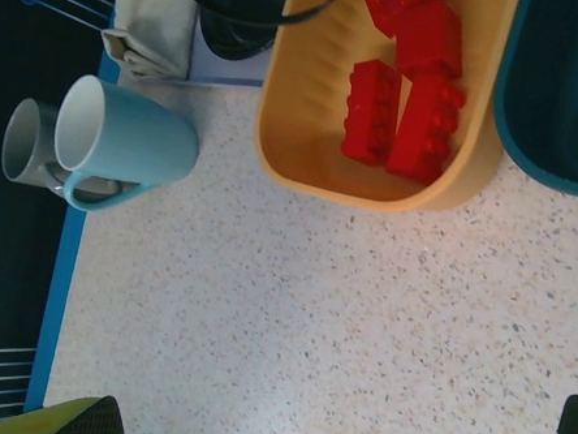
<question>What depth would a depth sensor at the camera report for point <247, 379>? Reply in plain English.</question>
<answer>The camera is 41.0 cm from point <247, 379>.</answer>
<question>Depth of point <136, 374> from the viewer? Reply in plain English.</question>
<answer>Around 51.3 cm.</answer>
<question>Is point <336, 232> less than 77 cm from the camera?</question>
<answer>Yes</answer>
